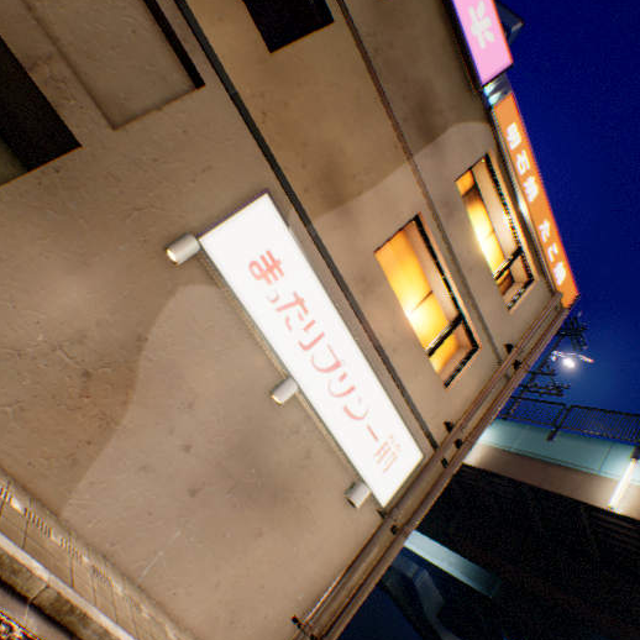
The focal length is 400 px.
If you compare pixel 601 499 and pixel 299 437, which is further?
pixel 601 499

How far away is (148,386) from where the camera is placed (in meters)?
5.51

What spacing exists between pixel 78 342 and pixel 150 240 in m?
1.72

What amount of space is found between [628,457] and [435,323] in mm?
8685

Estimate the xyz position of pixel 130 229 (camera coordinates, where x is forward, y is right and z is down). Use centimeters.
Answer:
(546, -265, -125)

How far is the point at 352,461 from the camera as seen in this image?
24.0 ft

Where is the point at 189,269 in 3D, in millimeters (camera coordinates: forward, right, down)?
(5909, -1974, -734)

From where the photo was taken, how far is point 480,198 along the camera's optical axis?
10894 mm

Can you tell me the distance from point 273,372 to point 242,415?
35.1 inches

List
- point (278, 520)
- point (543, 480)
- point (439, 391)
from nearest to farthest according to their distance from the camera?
1. point (278, 520)
2. point (439, 391)
3. point (543, 480)

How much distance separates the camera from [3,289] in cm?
460

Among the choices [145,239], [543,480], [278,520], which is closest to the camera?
[145,239]

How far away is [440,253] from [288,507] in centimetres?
621

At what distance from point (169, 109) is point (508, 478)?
1524 cm

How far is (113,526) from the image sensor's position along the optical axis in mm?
5165

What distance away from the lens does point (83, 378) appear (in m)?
5.04

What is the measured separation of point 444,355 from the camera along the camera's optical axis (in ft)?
33.0

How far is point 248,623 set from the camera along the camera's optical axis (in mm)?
6278

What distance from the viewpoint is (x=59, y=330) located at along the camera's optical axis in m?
4.92

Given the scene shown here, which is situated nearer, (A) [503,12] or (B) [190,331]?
(B) [190,331]

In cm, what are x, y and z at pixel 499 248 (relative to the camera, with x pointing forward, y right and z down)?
(1138, 489, -189)

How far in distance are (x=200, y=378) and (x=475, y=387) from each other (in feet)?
22.4

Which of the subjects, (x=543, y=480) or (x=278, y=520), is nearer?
(x=278, y=520)
